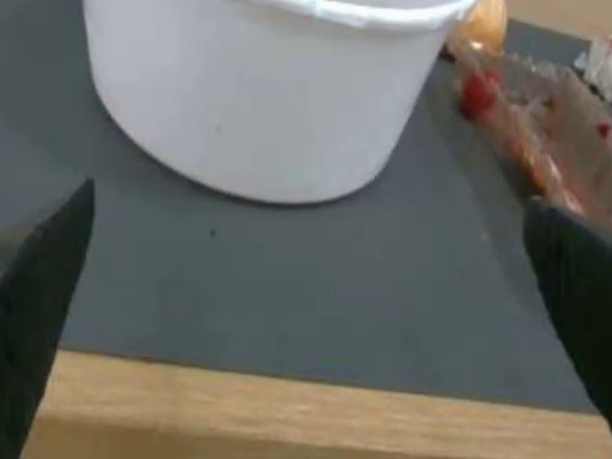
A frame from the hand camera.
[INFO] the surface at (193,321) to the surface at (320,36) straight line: 4.0 inches
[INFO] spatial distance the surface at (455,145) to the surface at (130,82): 8.8 inches
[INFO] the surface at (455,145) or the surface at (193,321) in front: the surface at (193,321)
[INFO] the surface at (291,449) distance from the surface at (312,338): 1.7 inches
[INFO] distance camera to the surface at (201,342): 8.7 inches
